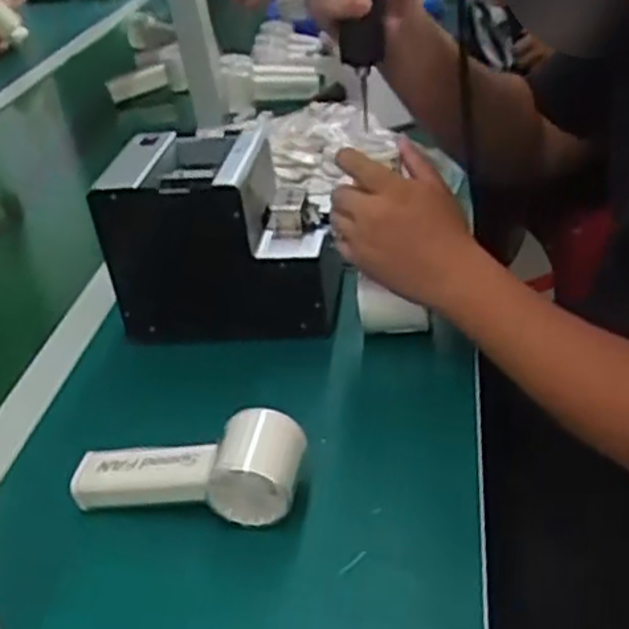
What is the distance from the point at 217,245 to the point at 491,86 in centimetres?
30.7

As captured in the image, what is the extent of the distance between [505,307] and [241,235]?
0.724ft

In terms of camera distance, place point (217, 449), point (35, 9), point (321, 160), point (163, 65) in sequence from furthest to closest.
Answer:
point (35, 9)
point (163, 65)
point (321, 160)
point (217, 449)

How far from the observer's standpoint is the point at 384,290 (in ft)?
2.176

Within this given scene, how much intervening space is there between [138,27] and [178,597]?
131.4 cm

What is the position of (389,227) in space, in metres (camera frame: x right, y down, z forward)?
(0.056, -0.065, 0.613)

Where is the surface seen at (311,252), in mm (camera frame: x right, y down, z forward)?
(-2, -51, 687)

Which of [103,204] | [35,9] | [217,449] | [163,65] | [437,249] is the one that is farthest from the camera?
[35,9]

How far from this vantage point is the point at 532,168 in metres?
0.932

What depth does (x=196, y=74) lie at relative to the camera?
115.8cm

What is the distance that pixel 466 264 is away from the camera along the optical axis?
601 mm

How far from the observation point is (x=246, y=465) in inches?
19.86

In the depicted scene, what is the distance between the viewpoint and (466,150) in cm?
88.2

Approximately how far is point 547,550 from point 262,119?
69.5 centimetres

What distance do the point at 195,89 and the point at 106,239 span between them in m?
0.584

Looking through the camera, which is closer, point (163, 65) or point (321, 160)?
point (321, 160)

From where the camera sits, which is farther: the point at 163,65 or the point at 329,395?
the point at 163,65

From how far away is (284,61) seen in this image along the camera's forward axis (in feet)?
4.235

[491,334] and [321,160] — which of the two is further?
[321,160]

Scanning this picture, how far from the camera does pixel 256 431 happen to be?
519 millimetres

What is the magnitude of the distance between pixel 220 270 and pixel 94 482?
21.3 centimetres

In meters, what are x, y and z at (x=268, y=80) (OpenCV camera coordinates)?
(-0.067, -0.345, 1.244)

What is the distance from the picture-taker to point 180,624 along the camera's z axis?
0.545 m
